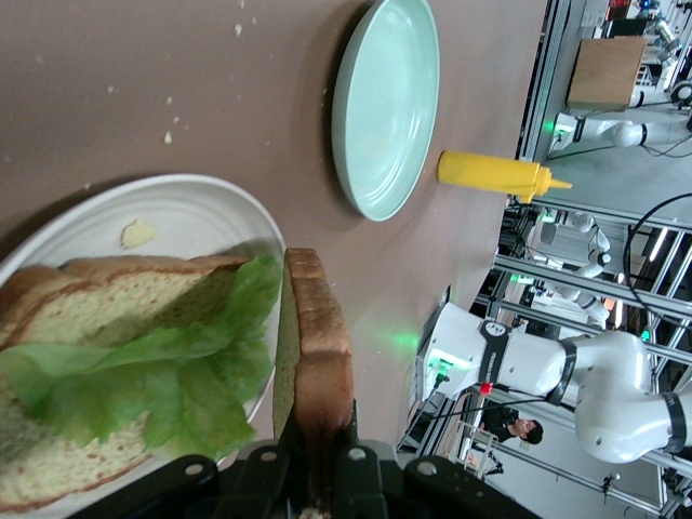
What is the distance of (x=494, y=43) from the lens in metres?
0.756

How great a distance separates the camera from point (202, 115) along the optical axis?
23.5 cm

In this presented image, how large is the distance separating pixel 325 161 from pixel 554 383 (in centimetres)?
68.0

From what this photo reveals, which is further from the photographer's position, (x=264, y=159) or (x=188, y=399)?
(x=264, y=159)

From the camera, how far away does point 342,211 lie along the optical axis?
1.338 feet

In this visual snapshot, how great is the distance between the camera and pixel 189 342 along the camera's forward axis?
0.693 feet

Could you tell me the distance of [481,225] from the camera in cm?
113.5

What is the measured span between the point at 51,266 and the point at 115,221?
34 mm

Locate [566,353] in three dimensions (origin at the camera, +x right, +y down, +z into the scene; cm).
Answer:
(41.1, 16.8, 79.0)

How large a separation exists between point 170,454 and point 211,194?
14.2 centimetres

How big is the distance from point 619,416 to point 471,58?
2.094 ft

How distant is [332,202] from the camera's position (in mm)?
387

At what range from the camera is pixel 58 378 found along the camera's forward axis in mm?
171

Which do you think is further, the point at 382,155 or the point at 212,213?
the point at 382,155

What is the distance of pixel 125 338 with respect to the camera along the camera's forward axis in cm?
20.4

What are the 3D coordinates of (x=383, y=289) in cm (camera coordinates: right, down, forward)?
(4.6, 3.4, 56.7)

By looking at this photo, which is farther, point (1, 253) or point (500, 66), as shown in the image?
point (500, 66)

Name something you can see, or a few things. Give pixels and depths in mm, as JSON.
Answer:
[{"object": "lettuce", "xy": [163, 369], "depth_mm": 201}]
